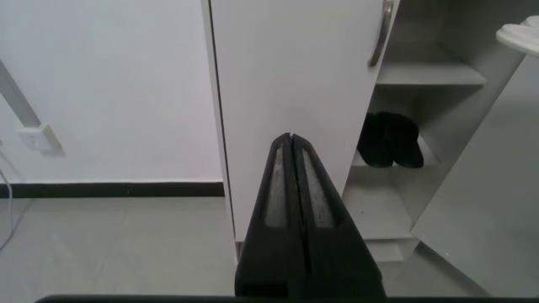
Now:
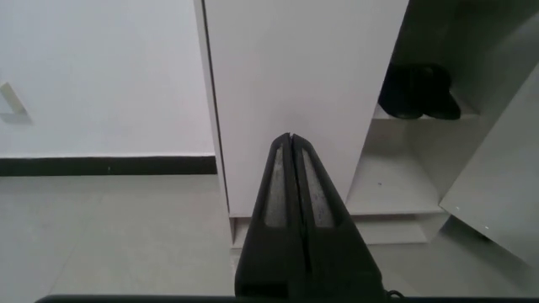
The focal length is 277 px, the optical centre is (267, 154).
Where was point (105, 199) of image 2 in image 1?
[127, 220]
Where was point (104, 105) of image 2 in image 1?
[128, 142]
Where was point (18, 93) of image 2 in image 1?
[57, 132]
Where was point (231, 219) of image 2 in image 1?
[236, 242]
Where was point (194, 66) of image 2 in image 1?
[206, 113]
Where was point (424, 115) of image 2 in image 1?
[394, 163]
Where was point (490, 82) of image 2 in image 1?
[447, 139]
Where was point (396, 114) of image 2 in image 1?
[371, 164]
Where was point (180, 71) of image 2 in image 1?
[194, 116]
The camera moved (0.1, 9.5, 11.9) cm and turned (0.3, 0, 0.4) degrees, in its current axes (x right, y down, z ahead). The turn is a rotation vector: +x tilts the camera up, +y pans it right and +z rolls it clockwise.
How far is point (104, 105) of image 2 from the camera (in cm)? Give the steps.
In image 1: (128, 142)
Lens distortion: small
Without the rotation = (128, 142) rotated by (-0.3, 0, -0.4) degrees = (128, 144)
Shift in y = 144 - 105 = 39 px
Pixels from centre = 144 - 154 = -10 px
Depth = (focal length * move down - pixels from centre * move ahead) / shift = (277 * 9.5 - (-10) * 11.9) / 39 = (2631.5 - (-119)) / 39 = 2750.5 / 39 = 70.5 cm
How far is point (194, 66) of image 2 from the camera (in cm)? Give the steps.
In image 1: (206, 113)
Lens distortion: small
Without the rotation = (206, 113) rotated by (-0.3, 0, -0.4) degrees = (206, 115)
Shift in y = 115 - 66 = 49 px
Pixels from centre = 115 - 154 = -39 px
Depth = (focal length * move down - pixels from centre * move ahead) / shift = (277 * 9.5 - (-39) * 11.9) / 49 = (2631.5 - (-464.1)) / 49 = 3095.6 / 49 = 63.2 cm
